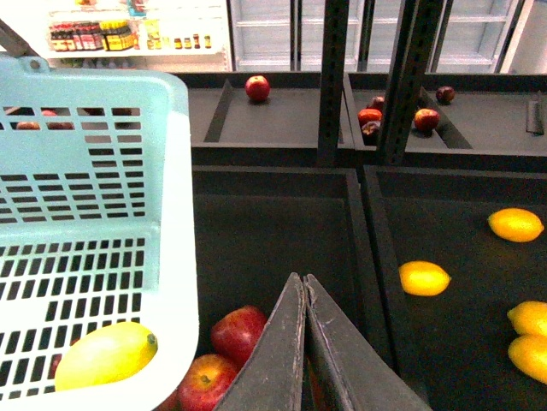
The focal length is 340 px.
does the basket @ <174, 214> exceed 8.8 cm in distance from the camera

yes

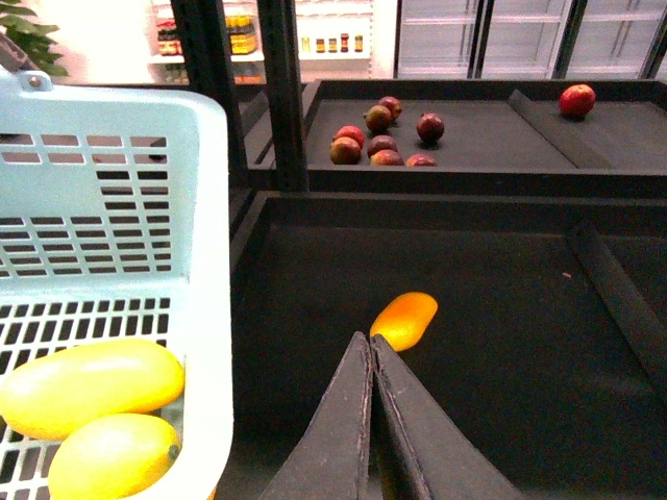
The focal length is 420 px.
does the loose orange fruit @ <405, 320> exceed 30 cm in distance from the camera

yes

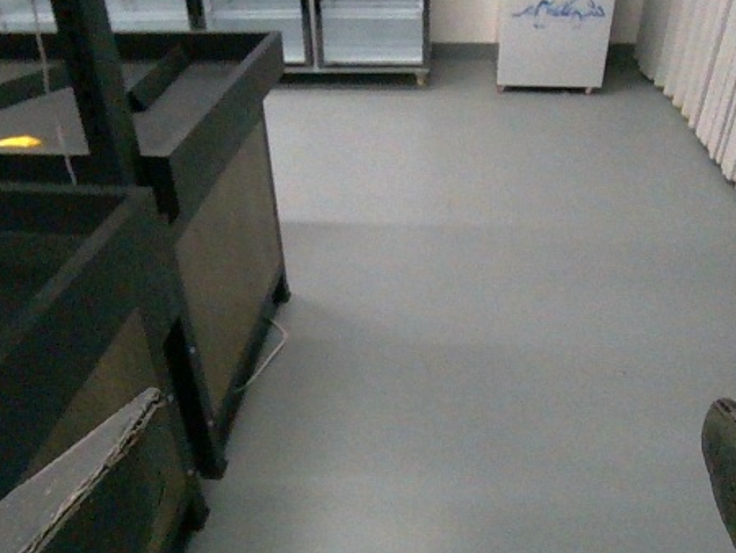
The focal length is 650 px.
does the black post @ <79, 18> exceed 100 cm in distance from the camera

no

